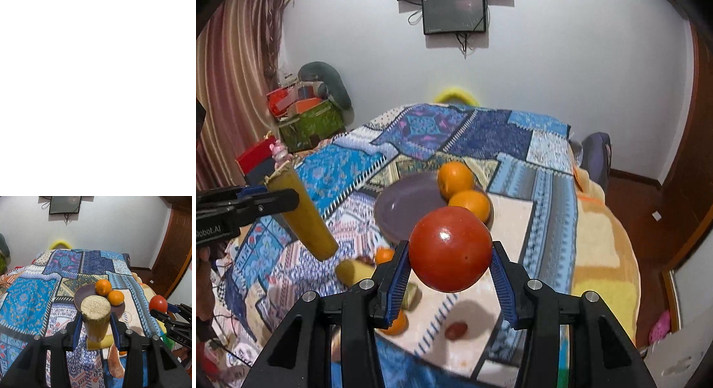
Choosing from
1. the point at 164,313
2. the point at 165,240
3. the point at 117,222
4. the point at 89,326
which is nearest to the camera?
the point at 89,326

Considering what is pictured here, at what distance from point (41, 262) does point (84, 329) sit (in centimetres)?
43.5

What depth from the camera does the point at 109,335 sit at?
0.227 meters

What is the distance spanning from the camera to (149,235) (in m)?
1.332

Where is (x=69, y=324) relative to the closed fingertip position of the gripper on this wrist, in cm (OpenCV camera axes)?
(-2.8, 0.0, -4.3)

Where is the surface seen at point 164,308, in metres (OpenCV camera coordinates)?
(0.142, 0.034, 0.147)

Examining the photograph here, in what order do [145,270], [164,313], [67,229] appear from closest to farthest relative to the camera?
[164,313] < [67,229] < [145,270]

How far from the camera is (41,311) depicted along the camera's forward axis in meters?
0.262

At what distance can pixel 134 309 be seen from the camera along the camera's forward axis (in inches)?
13.65

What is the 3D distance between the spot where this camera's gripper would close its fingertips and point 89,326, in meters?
0.025

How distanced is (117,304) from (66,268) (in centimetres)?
32.6

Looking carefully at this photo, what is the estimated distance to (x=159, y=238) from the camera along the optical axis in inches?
55.60

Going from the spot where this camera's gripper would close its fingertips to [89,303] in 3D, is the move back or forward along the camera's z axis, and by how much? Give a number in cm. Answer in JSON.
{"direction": "back", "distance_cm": 2.0}

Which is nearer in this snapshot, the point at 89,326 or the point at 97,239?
the point at 89,326

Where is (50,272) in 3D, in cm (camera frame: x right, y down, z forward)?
(-22.5, -9.8, 40.1)

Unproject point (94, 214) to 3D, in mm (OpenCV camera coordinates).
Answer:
(-31, -1066, 919)

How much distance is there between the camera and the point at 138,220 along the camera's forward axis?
1.068 m

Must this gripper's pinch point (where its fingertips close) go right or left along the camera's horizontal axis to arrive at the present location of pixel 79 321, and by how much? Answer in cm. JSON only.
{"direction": "left", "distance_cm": 2.0}

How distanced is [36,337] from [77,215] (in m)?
1.346

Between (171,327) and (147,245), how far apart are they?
199.6 cm

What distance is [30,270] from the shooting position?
15.06 inches

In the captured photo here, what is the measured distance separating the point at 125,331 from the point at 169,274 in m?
2.110

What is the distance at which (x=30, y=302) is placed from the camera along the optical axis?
25.8 centimetres

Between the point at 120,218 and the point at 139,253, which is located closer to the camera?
the point at 120,218

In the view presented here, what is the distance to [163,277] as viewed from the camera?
159.9 cm

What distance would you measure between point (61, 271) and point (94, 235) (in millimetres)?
1049
